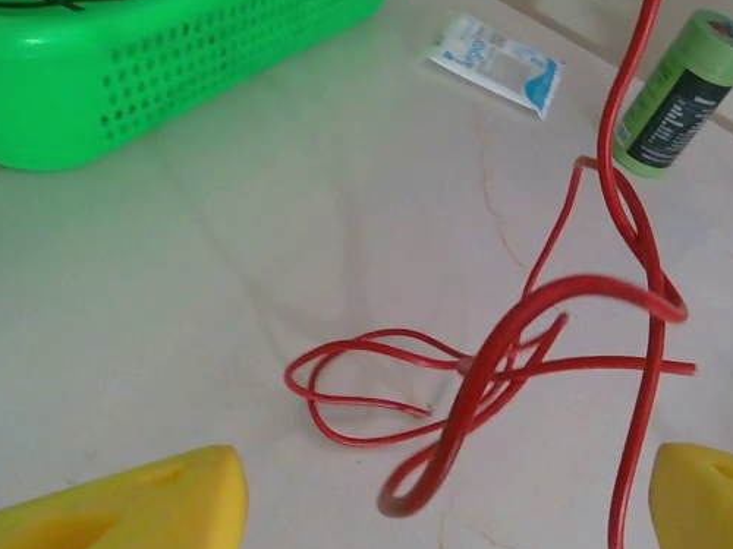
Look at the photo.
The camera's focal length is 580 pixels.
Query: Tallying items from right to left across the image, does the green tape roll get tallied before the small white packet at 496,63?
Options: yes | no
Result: yes
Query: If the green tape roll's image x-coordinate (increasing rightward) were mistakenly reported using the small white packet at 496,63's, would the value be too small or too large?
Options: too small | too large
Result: too small
